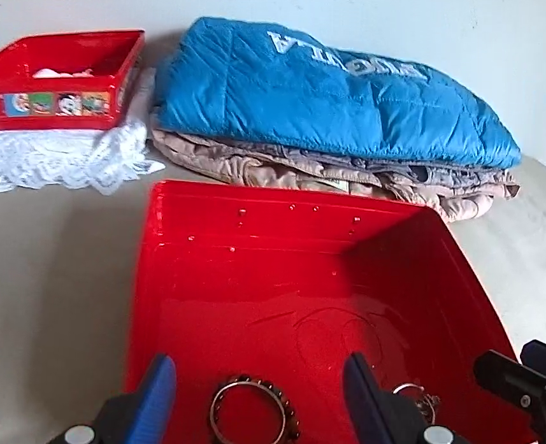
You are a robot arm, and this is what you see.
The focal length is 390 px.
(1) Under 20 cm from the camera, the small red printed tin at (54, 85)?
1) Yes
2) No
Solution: 2)
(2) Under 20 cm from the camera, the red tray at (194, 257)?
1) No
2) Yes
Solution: 1)
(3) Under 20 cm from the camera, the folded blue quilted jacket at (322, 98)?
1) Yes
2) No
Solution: 2)
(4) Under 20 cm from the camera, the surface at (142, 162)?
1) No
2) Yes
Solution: 1)
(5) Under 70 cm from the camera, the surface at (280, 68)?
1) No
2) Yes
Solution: 2)
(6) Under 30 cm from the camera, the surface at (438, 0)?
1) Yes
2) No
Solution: 2)
